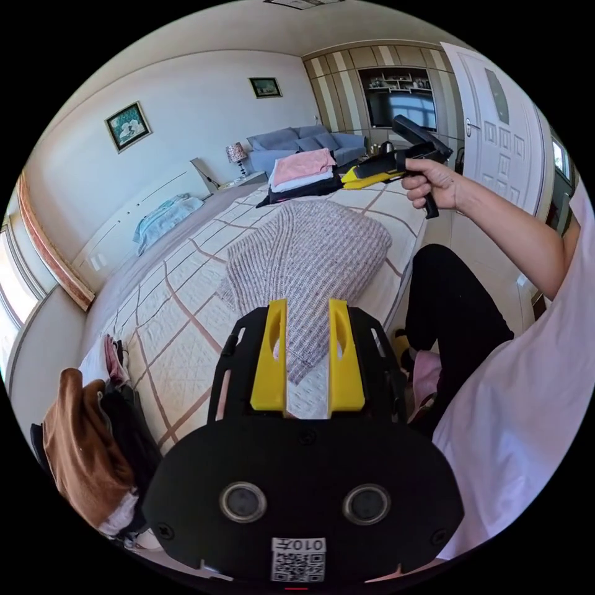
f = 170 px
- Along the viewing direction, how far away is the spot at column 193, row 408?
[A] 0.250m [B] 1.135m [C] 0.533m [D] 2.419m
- [A] 0.250m
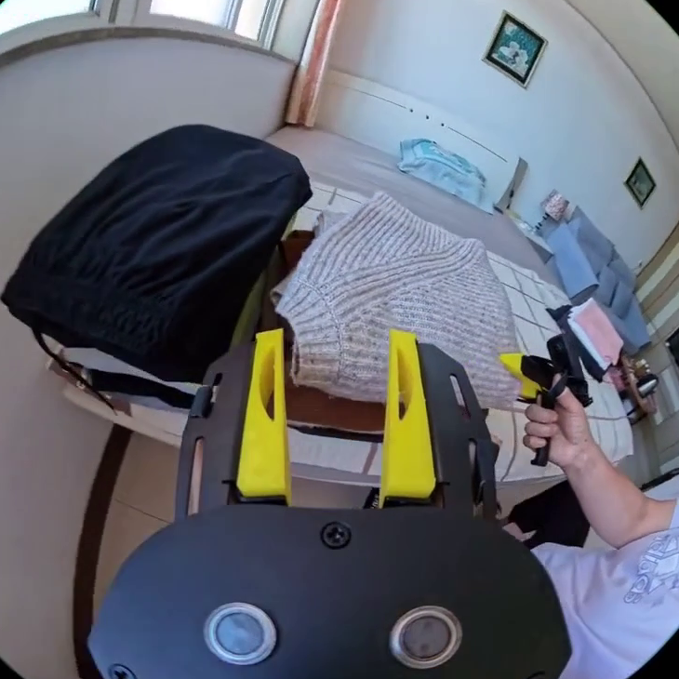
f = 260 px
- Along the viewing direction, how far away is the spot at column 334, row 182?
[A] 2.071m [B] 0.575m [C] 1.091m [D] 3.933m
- [C] 1.091m
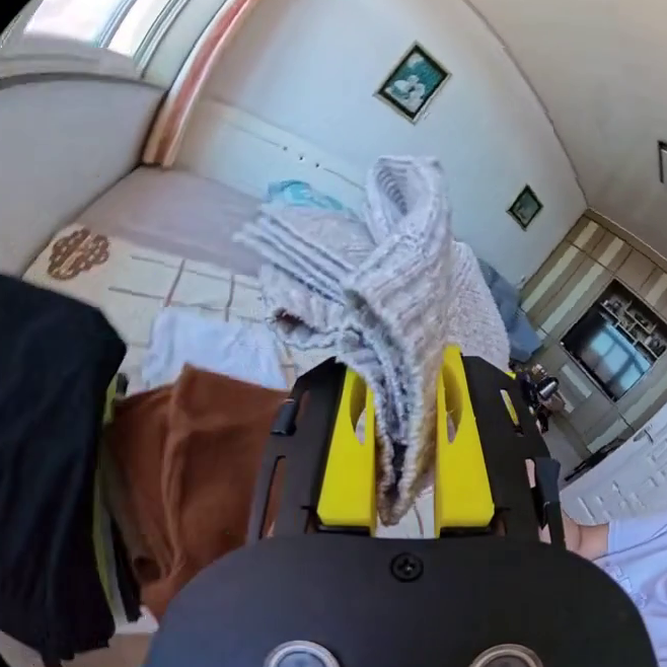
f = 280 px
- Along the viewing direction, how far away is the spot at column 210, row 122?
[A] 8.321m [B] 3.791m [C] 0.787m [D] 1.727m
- [D] 1.727m
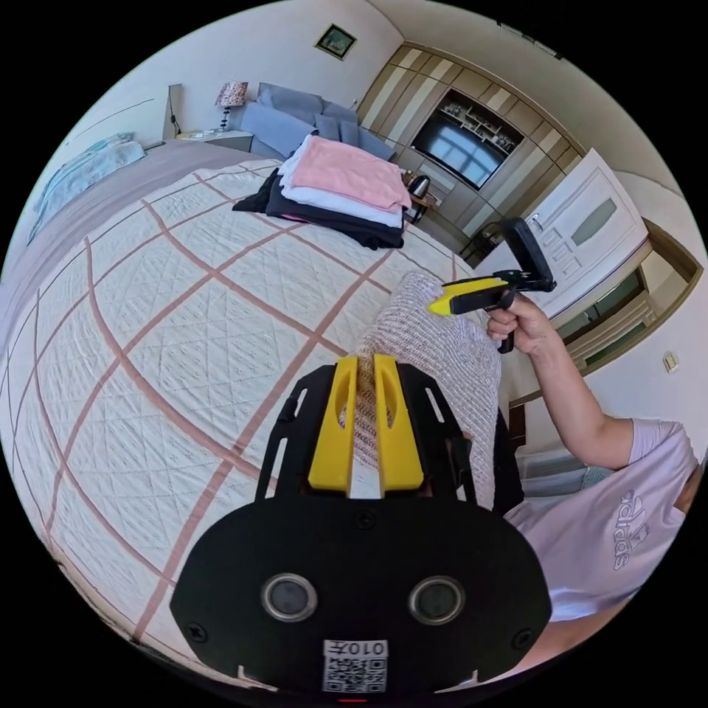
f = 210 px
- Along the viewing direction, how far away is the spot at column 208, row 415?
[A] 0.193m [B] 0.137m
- [A] 0.193m
